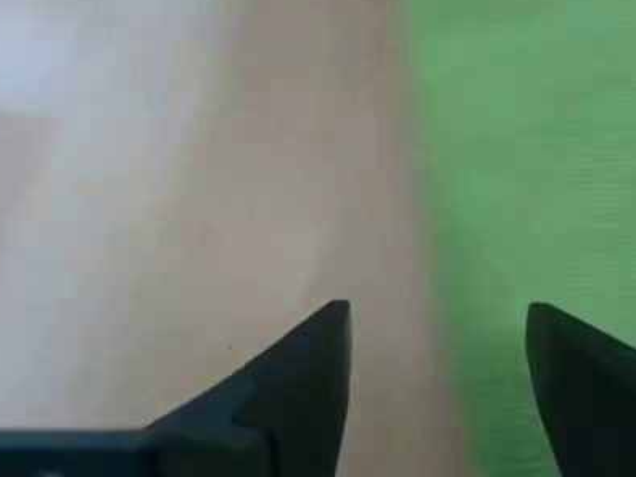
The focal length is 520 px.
pixel column 128, row 218 range from camera (inches): 6.5
pixel column 23, row 45 range from camera (inches): 7.7
pixel column 458, row 170 range from camera (inches): 5.8
pixel column 308, row 100 range from camera (inches): 6.6
pixel column 261, row 348 range from camera (inches): 5.6
pixel column 226, row 150 range from camera (inches): 6.5
measured depth of pixel column 208, row 203 (inches): 6.3
